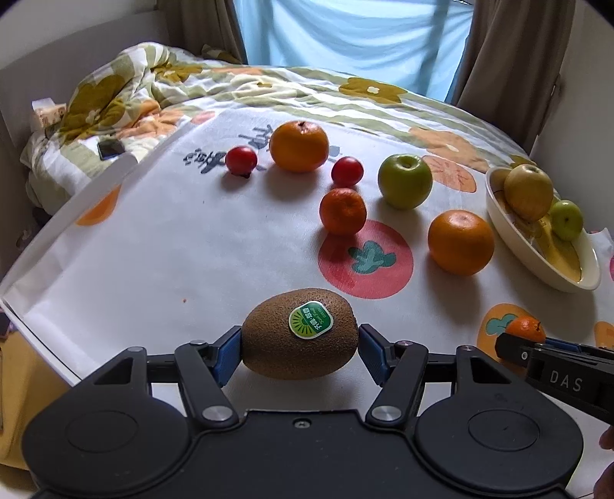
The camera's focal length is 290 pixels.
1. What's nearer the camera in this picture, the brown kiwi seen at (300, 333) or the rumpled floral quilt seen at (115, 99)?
the brown kiwi
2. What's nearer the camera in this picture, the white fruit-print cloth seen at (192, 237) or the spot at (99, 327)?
the spot at (99, 327)
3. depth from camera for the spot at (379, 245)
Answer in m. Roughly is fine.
0.23 meters
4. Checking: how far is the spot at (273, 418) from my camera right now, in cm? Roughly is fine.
6 centimeters
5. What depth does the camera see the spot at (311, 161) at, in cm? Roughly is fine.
27 centimeters
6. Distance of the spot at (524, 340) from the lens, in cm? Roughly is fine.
14 centimeters
